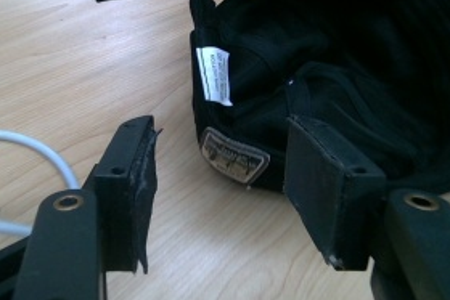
| depth to the white sewn label (millimetres) | 170 |
| the white sewn label breadth (millimetres) | 13 |
